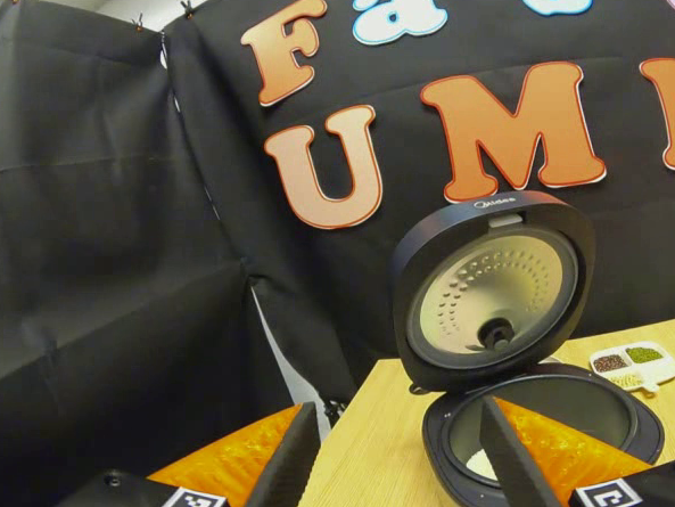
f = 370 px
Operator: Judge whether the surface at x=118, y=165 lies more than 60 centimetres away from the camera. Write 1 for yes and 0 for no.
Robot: 1
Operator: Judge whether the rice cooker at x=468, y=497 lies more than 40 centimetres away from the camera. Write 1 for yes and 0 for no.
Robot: 0
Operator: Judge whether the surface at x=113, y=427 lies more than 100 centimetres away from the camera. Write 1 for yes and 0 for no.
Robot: 0
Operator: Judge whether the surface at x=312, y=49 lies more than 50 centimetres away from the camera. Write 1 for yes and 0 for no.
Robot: 1
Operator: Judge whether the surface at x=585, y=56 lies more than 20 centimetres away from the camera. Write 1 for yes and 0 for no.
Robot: 1
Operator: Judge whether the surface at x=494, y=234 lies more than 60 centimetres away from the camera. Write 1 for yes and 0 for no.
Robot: 0
